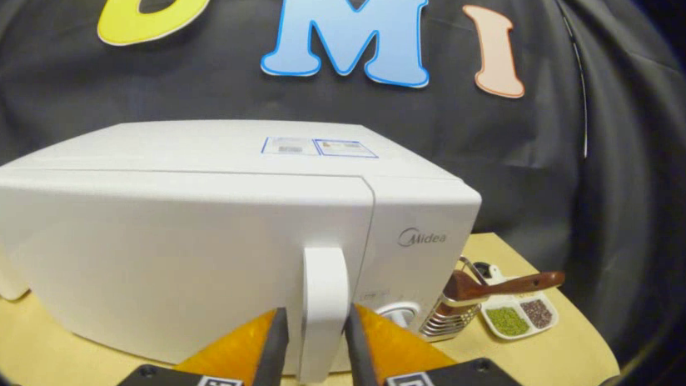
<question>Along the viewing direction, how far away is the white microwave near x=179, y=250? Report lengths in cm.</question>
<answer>12.6cm</answer>
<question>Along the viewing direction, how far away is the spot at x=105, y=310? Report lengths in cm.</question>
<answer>14.0cm</answer>
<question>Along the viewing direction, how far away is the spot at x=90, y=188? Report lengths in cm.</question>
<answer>10.1cm</answer>
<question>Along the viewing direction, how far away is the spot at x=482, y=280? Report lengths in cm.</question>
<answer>29.2cm</answer>
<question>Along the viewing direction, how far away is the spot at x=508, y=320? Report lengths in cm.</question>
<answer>32.9cm</answer>
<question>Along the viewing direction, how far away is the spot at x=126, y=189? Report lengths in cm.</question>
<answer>10.8cm</answer>
